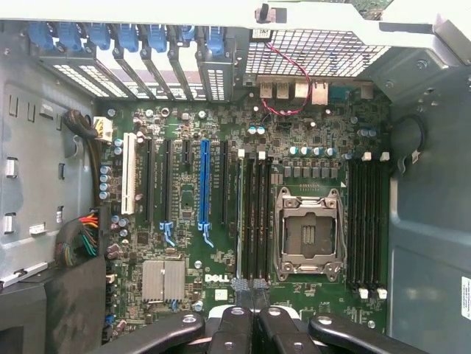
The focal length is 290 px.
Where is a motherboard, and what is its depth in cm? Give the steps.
Position in the image: (223, 193)
Opposite edges: (112, 212), (387, 209)
Span in the image = sqrt((387 - 112)^2 + (212 - 209)^2) = 275 px
Real span: about 30.8 cm
Depth = focal length * real span / span in the image = 290 * 30.8 / 275 = 32.5 cm
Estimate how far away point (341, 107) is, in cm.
32.8
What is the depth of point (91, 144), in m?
0.305
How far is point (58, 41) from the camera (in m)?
0.211
